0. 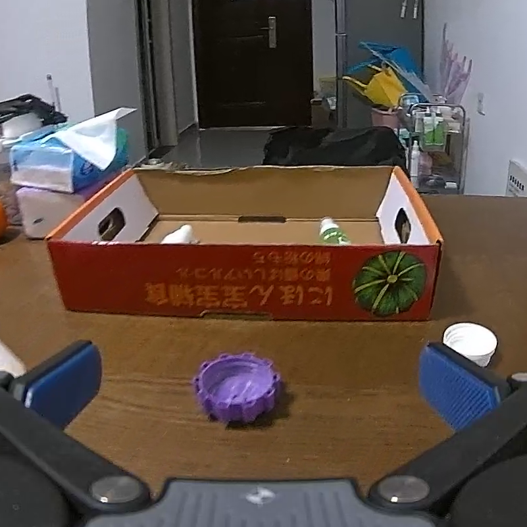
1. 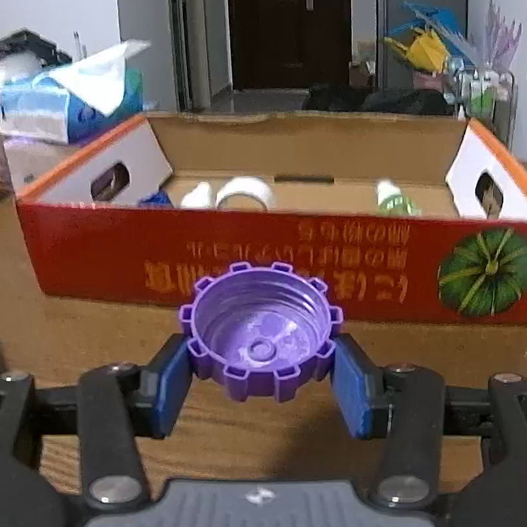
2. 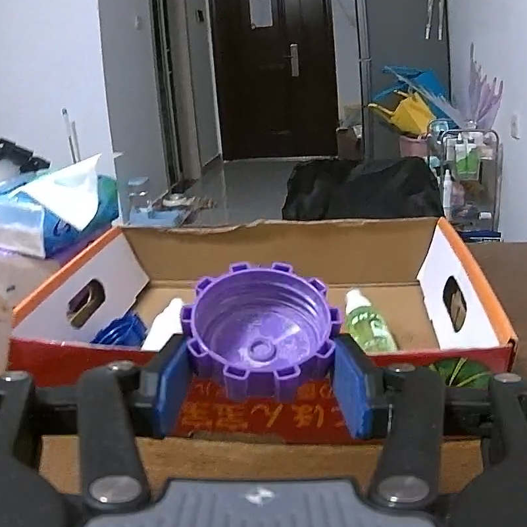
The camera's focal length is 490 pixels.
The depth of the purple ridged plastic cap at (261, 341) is fifteen centimetres.
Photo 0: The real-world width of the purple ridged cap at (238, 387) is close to five centimetres.
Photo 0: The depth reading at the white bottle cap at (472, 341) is thirty-three centimetres.
